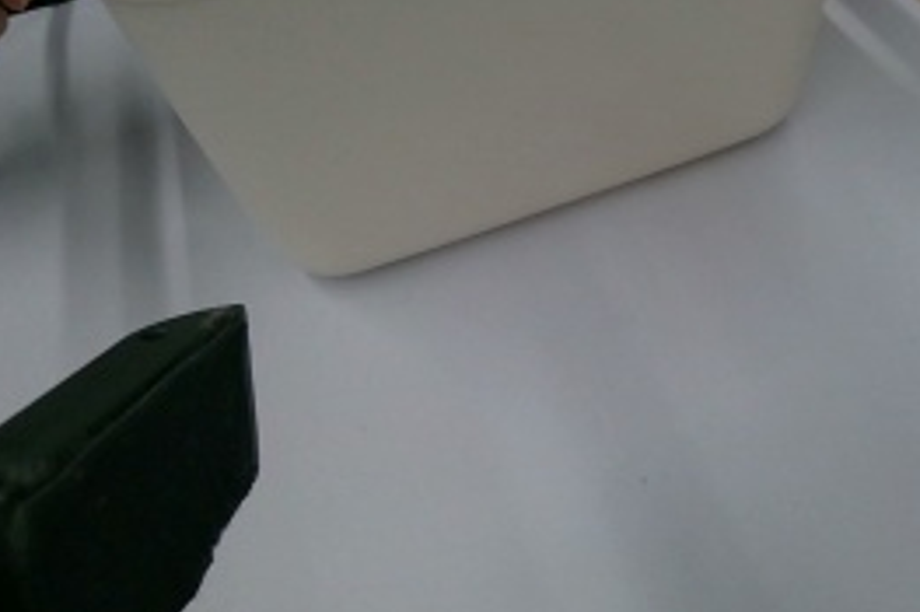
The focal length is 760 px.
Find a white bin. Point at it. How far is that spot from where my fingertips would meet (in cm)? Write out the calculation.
Where the fingertips would meet: at (608, 317), depth: about 11.2 cm
White bin: at (453, 36), depth: about 23.6 cm
Ahead = object depth - fingertip depth = 23.6 - 11.2 = 12.4 cm
Right of the fingertips: about -3.8 cm
Down from the fingertips: about -8.0 cm
Distance = sqrt(ahead^2 + right^2 + down^2) = sqrt(12.4^2 + (-3.8)^2 + (-8.0)^2) = 15.2 cm
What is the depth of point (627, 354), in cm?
29.2
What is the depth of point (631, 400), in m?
0.28
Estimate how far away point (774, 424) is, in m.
0.27
